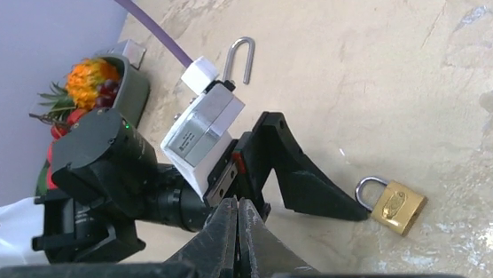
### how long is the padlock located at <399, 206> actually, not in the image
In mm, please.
60 mm

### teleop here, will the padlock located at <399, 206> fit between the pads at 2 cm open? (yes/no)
No

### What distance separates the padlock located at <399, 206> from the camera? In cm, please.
28.2 cm

